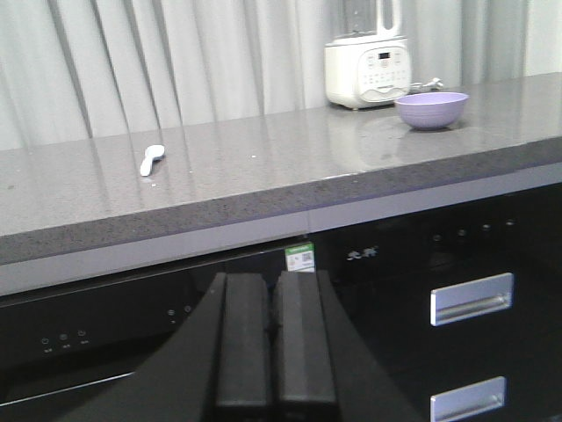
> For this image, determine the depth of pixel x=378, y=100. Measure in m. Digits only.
1.118
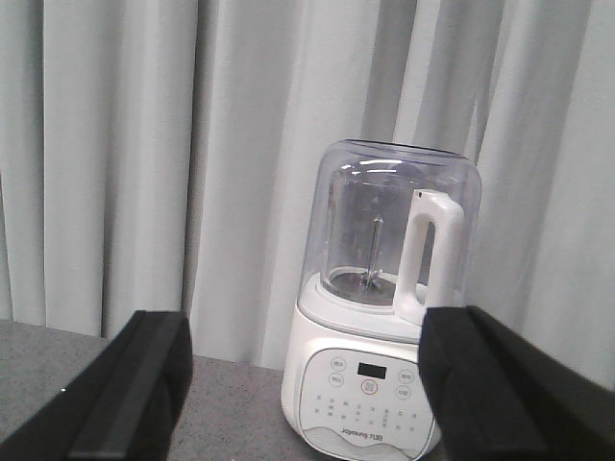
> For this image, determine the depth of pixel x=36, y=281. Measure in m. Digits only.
0.775
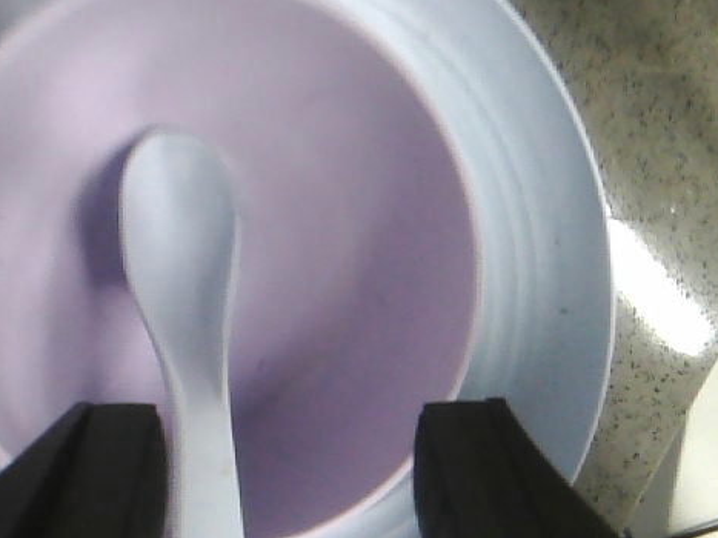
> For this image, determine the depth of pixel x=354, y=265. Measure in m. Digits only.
0.227
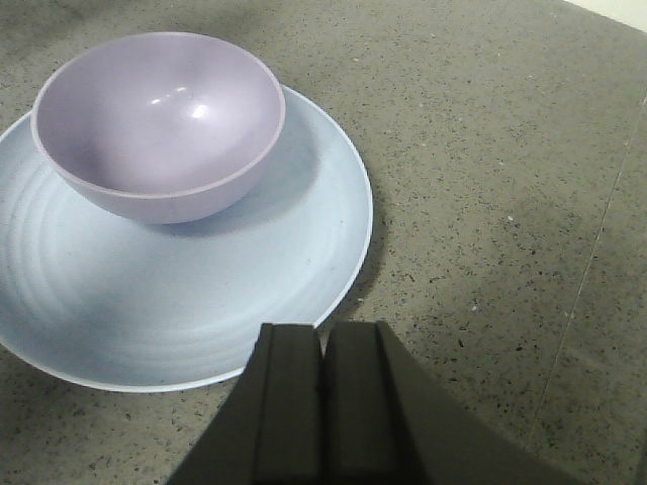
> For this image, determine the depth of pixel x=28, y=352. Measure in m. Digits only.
0.229
